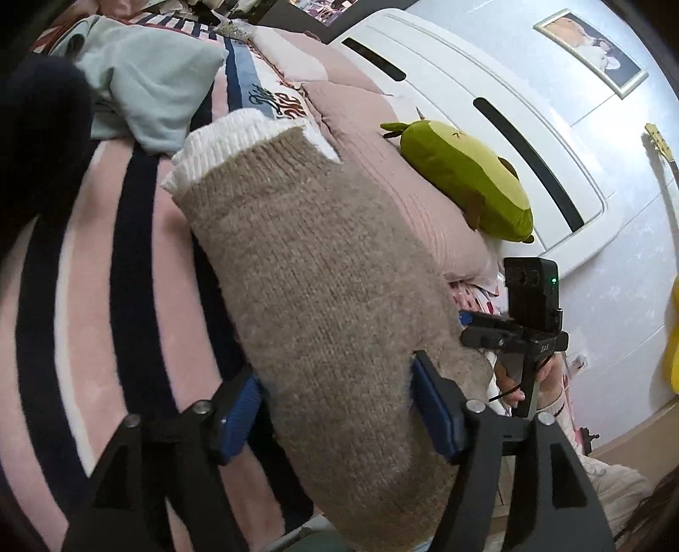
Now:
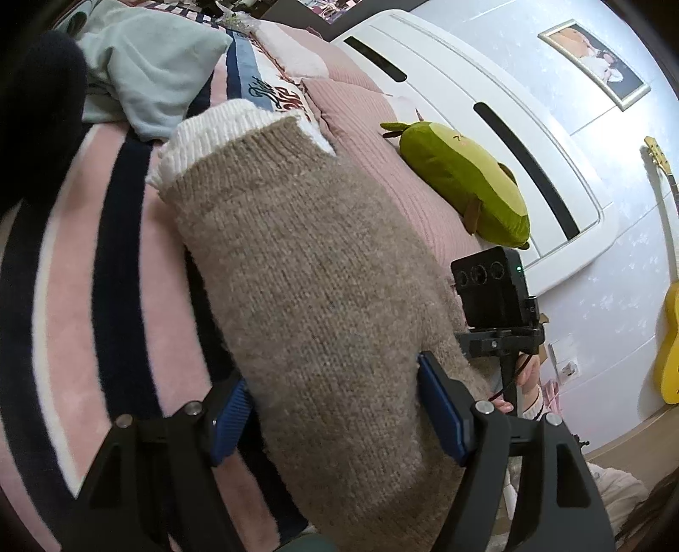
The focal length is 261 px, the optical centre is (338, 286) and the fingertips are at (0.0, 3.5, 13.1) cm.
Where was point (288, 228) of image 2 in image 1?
[296, 231]
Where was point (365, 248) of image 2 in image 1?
[366, 249]
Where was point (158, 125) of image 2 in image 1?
[163, 139]
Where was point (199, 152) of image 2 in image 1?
[212, 161]
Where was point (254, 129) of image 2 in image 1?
[263, 140]
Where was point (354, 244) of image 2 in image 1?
[356, 246]
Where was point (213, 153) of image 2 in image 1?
[225, 162]
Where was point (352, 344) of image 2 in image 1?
[354, 334]
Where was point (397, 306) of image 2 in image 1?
[395, 301]
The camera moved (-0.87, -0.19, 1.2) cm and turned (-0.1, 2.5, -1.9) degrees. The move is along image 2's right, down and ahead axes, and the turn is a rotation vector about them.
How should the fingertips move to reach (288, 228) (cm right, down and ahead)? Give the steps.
Same point in image 1: (296, 231)
Lens distortion: small
Without the rotation = (296, 231) rotated by (0.1, -2.5, 1.9) degrees = (286, 229)
Parallax in x = 286 - 288 = -2 px, too small to triangulate
Depth ≈ 11.1 cm
Right of the camera ≈ -2.2 cm
Down from the camera ≈ -2.6 cm
From the fingertips = (right, down, depth) - fingertips = (-2.2, -2.6, 11.1) - (0.0, 3.5, 13.1) = (-2.2, -6.1, -2.0) cm
If I closed now, would that point be between the fingertips? no
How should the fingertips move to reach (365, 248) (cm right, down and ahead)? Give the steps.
Same point in image 1: (366, 249)
Lens distortion: small
Without the rotation = (366, 249) rotated by (0.1, -2.5, 1.9) degrees = (356, 249)
Parallax in x = 356 - 365 = -9 px, too small to triangulate
Depth ≈ 11.6 cm
Right of the camera = (x - centre x) * depth / focal length = (365 - 338) * 11.6 / 261 = 1.2 cm
Down from the camera = (y - centre y) * depth / focal length = (248 - 286) * 11.6 / 261 = -1.7 cm
From the fingertips = (right, down, depth) - fingertips = (1.2, -1.7, 11.6) - (0.0, 3.5, 13.1) = (1.2, -5.2, -1.5) cm
If I closed now, would that point be between the fingertips? no
